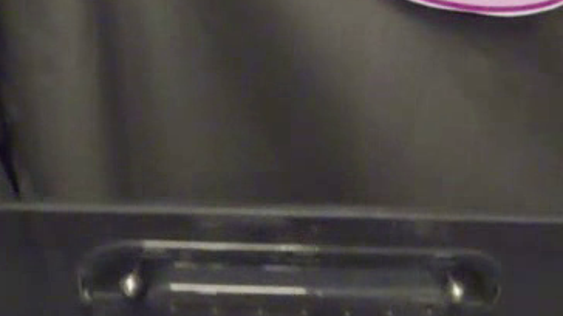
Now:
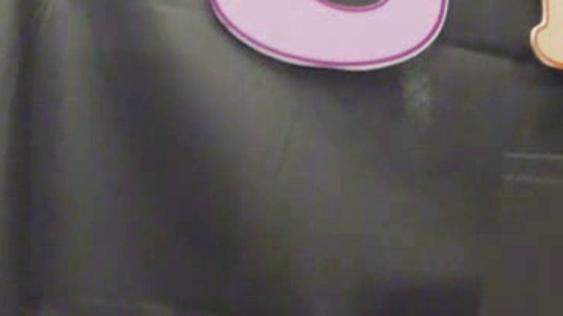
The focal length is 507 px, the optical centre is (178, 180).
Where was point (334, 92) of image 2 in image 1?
[475, 40]
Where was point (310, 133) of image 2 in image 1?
[446, 91]
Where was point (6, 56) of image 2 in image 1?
[84, 23]
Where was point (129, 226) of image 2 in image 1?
[248, 192]
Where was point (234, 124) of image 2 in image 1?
[362, 81]
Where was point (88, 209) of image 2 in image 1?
[203, 177]
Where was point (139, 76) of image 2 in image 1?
[248, 27]
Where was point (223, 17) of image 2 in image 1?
out of view
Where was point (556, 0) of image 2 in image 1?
out of view
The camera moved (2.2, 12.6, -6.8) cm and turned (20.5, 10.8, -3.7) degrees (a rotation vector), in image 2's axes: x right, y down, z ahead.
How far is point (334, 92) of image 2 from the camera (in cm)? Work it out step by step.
In image 1: (475, 40)
Lens distortion: too large to triangulate
Depth by eye ~ 49.2 cm
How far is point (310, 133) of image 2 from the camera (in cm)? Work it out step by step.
In image 1: (446, 91)
Lens distortion: too large to triangulate
Depth by eye ~ 49.8 cm
